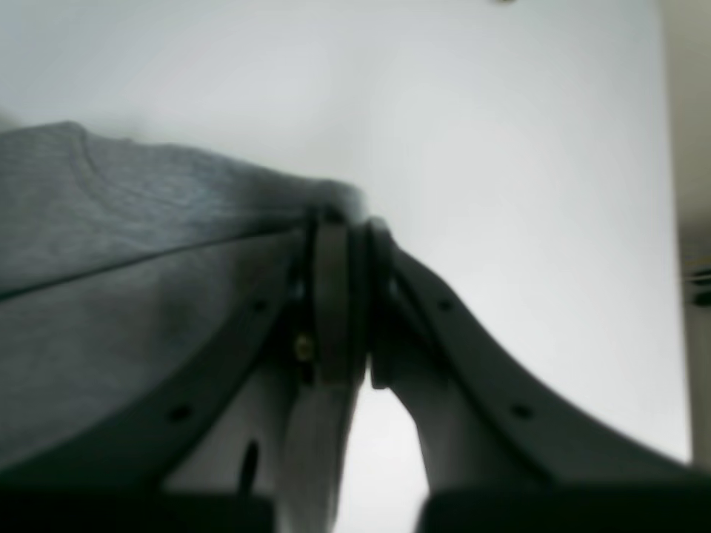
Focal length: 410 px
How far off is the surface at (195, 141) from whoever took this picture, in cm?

30.2 centimetres

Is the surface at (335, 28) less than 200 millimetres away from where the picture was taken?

No

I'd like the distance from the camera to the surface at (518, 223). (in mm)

367 millimetres

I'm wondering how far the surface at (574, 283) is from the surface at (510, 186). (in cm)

10.5 centimetres

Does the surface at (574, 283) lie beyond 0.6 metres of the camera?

No

